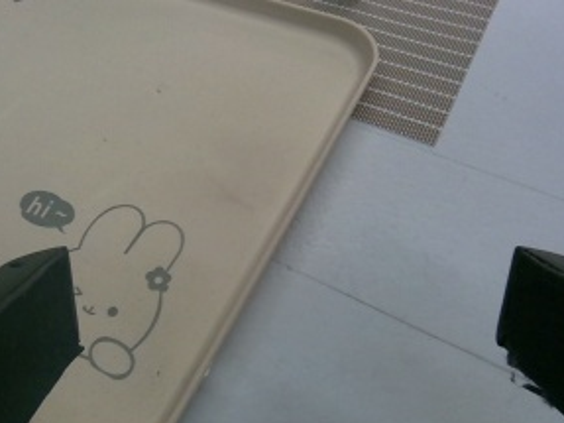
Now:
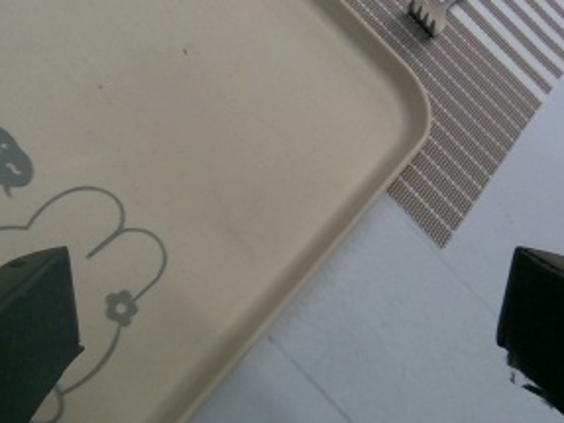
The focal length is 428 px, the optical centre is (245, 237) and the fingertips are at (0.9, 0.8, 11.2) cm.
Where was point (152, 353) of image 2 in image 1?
[190, 304]
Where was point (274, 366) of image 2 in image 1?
[297, 287]
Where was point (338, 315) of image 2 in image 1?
[346, 231]
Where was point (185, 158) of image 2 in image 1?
[178, 161]
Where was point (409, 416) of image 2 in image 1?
[445, 293]
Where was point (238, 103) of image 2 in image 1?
[209, 108]
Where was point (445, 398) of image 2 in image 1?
[479, 268]
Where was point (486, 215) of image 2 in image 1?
[473, 102]
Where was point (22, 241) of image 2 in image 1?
[77, 257]
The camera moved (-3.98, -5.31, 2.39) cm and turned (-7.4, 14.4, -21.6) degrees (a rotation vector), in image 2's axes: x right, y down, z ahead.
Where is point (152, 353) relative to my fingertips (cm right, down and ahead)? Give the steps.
Same point in image 1: (190, 304)
Lens distortion: small
Without the rotation = (190, 304) rotated by (7.4, -14.4, 21.6) degrees = (66, 205)
Shift in y = 205 - 353 = -148 px
Pixels from centre = 205 - 237 = -32 px
Depth = (focal length · move down - pixels from centre · move ahead) / shift = (428 · (-5.31) - (-32) · 2.39) / (-148) = (-2272.68 - (-76.48)) / (-148) = -2196.2 / (-148) = 14.8 cm
Right of the camera = (x - centre x) · depth / focal length = (152 - 245) · 14.8 / 428 = -3.2 cm
Down from the camera = (y - centre y) · depth / focal length = (353 - 237) · 14.8 / 428 = 4.0 cm
Offset = (right, down, depth) - fingertips = (-3.2, 4.0, 14.8) - (0.9, 0.8, 11.2) = (-4.1, 3.2, 3.6) cm
Between the fingers? no
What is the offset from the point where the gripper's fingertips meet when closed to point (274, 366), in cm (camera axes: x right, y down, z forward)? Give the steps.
Same point in image 1: (297, 287)
Lens distortion: small
Without the rotation = (297, 287) rotated by (7.4, -14.4, 21.6) degrees = (180, 228)
Shift in y = 228 - 366 = -138 px
Pixels from centre = 228 - 237 = -9 px
Depth = (focal length · move down - pixels from centre · move ahead) / shift = (428 · (-5.31) - (-9) · 2.39) / (-138) = (-2272.68 - (-21.51)) / (-138) = -2251.17 / (-138) = 16.3 cm
Right of the camera = (x - centre x) · depth / focal length = (274 - 245) · 16.3 / 428 = 1.1 cm
Down from the camera = (y - centre y) · depth / focal length = (366 - 237) · 16.3 / 428 = 4.9 cm
Offset = (right, down, depth) - fingertips = (1.1, 4.9, 16.3) - (0.9, 0.8, 11.2) = (0.2, 4.1, 5.1) cm
Between the fingers? no
